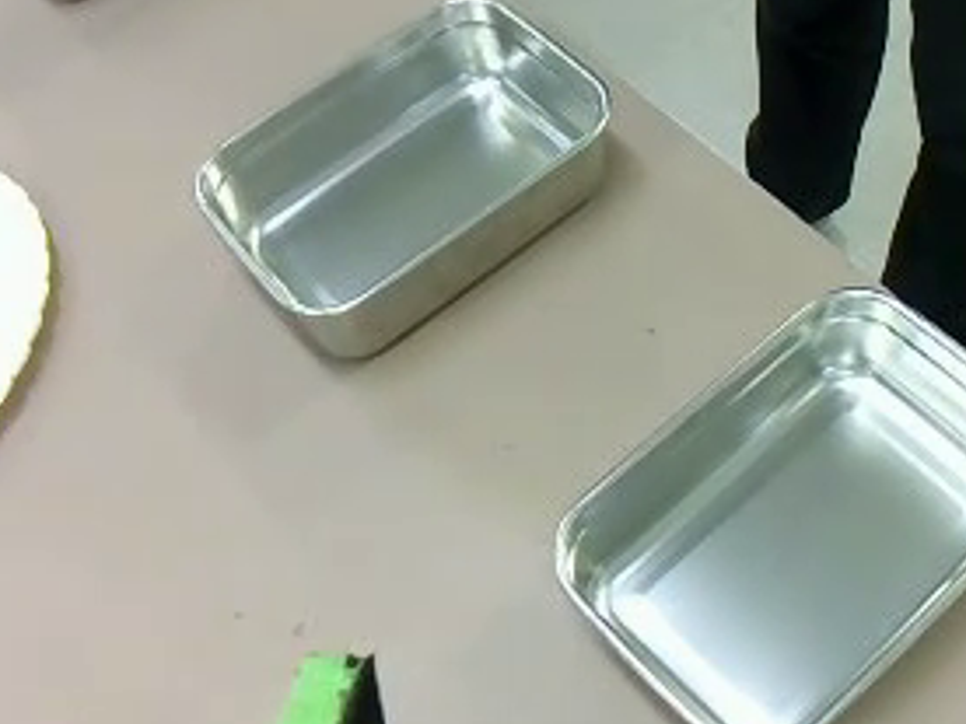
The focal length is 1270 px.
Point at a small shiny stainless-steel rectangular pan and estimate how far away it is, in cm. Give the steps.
Pixel: (400, 180)
Endpoints: (260, 278), (569, 55)
Size in the image = sqrt((569 - 260)^2 + (278 - 55)^2) = 381 px
Real size: about 19.0 cm
Depth = focal length * real size / size in the image = 1270 * 19.0 / 381 = 63.3 cm
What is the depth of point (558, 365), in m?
0.580
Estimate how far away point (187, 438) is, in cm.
56.8
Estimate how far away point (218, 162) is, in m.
0.588
